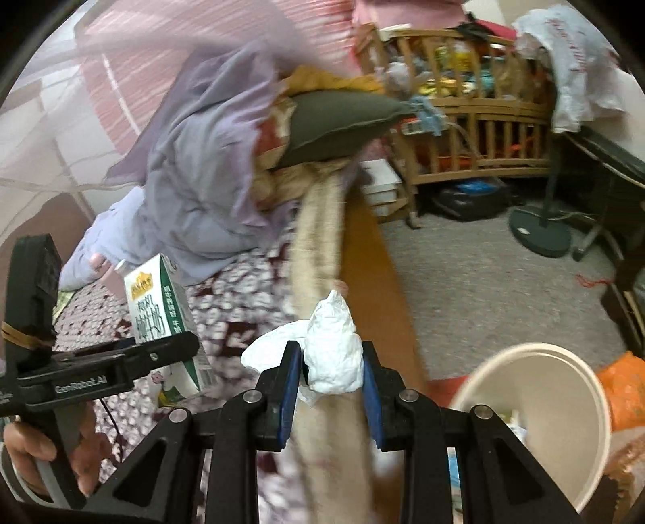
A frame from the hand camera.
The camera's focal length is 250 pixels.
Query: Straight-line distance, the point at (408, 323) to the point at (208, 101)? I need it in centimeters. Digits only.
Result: 35.7
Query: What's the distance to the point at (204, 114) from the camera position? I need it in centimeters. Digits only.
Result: 23.2
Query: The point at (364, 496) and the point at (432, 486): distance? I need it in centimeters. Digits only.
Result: 12.9
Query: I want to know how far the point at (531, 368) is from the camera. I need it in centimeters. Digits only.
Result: 23.5
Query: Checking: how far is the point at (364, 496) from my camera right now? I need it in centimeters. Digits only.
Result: 12.2
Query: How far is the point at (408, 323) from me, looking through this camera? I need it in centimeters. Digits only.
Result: 23.2
